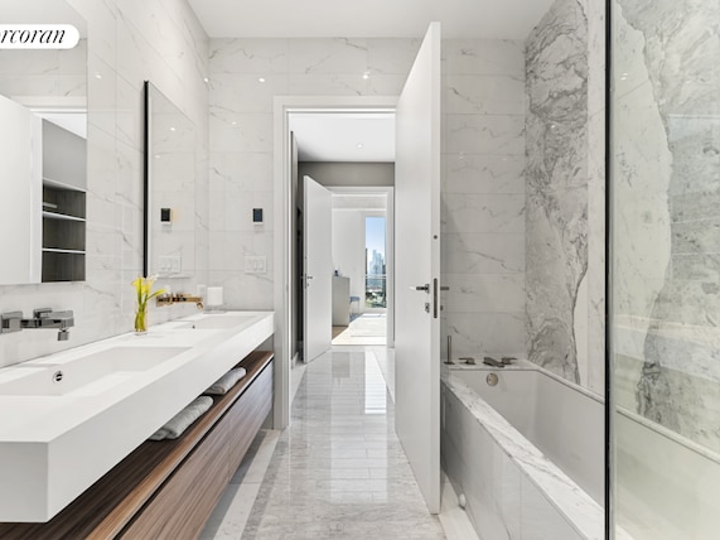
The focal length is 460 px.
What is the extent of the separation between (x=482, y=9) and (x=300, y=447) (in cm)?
273

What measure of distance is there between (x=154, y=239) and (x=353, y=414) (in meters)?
1.90

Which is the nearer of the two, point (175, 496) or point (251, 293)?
point (175, 496)

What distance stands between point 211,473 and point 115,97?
1501mm

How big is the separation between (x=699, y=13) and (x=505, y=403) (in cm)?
209

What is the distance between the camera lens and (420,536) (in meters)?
1.81

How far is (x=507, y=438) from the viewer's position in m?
1.64

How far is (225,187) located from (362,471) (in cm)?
192

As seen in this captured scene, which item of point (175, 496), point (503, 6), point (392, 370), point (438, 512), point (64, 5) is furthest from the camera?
point (392, 370)

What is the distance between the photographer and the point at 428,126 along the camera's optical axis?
2.05 m

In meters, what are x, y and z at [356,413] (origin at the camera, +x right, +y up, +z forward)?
(-0.03, -1.04, 3.33)

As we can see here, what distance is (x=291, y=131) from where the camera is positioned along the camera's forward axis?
487 cm

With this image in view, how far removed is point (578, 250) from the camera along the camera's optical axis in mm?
2326

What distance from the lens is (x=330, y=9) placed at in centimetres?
261

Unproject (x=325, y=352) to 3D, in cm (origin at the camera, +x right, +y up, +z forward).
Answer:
(-43, -103, 568)

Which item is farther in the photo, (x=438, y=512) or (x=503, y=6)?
(x=503, y=6)

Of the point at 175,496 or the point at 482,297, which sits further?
the point at 482,297

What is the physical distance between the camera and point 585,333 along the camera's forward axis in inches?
89.6

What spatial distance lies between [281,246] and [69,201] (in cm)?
154

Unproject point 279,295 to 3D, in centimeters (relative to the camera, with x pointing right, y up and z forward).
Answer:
(-53, -17, 296)

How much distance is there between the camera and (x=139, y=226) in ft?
6.73

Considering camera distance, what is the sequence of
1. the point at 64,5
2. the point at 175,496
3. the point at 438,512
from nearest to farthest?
the point at 175,496 → the point at 64,5 → the point at 438,512

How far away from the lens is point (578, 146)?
7.60ft
